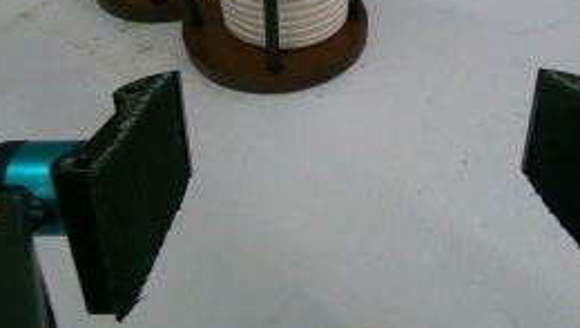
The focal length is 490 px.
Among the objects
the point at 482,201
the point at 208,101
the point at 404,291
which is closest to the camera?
the point at 404,291

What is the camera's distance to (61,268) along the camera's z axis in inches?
7.71

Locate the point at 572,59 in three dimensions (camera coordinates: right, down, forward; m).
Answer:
(0.155, -0.057, 0.254)

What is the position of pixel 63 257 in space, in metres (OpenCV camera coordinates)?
(-0.089, 0.037, 0.199)

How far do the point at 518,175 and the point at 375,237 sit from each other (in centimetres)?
7.2

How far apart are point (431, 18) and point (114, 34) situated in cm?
19.3

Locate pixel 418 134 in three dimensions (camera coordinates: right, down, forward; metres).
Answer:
(0.061, -0.014, 0.227)

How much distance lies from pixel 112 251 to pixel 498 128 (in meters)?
0.20

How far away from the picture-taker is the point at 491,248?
187 millimetres

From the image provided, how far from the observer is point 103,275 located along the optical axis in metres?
0.08

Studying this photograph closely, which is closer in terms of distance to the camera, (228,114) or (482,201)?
(482,201)

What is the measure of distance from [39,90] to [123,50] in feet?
0.17

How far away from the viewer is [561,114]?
3.59 inches

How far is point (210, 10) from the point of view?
0.29 meters

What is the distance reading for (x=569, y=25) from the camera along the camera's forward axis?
0.27m

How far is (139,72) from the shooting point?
27.0cm

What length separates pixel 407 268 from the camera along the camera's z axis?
0.607 feet

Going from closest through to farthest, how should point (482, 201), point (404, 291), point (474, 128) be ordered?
1. point (404, 291)
2. point (482, 201)
3. point (474, 128)

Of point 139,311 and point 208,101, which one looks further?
point 208,101

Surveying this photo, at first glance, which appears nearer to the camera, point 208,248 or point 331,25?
point 208,248

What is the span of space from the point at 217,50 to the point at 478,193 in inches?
5.98

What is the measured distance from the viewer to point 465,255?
0.19 metres

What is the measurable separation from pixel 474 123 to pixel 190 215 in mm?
138
